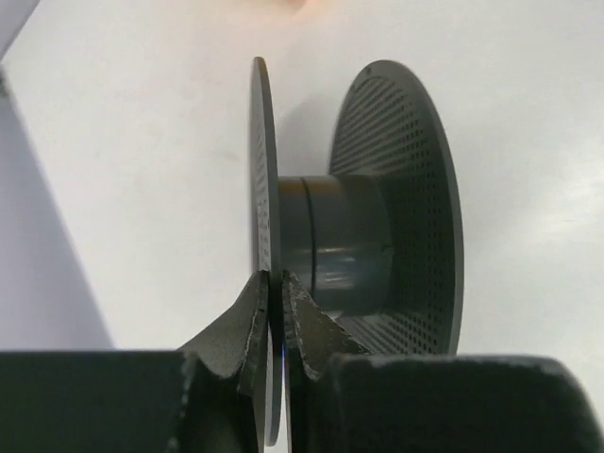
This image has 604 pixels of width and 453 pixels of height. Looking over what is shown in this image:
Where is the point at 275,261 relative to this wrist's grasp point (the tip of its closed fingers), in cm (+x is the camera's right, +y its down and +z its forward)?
(-0.1, -0.9, -1.9)

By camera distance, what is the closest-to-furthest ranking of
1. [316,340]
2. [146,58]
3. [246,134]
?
1. [316,340]
2. [246,134]
3. [146,58]

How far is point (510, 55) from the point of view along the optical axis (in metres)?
0.27

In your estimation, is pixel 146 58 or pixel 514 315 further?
pixel 146 58

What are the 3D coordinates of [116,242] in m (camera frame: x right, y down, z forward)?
(-0.208, 0.017, 0.449)

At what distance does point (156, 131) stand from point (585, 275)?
37.7cm

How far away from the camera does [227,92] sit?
364 millimetres

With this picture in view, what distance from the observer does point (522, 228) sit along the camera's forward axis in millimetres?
272

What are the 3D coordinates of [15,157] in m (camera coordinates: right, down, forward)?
(-0.398, -0.096, 0.548)

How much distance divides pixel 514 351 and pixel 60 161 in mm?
508

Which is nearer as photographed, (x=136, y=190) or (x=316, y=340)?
(x=316, y=340)

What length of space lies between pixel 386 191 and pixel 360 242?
2.8cm

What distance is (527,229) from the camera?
0.888 feet

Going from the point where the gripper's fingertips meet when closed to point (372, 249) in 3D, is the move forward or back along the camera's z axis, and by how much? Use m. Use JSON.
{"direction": "forward", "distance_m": 0.036}

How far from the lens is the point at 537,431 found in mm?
31

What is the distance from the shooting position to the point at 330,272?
0.18 m

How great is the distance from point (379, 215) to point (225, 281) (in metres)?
0.23

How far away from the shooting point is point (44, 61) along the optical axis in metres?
0.48

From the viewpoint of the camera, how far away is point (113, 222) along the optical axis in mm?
448

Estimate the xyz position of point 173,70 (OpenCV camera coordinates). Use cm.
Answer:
(-12.4, -15.0, 39.0)

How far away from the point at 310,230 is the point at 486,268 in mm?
159

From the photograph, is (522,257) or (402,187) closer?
(402,187)

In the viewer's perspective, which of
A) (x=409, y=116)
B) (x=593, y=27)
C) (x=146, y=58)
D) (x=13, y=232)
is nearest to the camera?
(x=409, y=116)

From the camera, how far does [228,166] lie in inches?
14.57

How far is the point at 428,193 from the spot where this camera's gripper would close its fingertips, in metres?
0.07

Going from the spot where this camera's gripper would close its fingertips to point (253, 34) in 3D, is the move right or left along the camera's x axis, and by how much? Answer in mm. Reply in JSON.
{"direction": "left", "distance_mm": 34}

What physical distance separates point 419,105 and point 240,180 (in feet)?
0.71
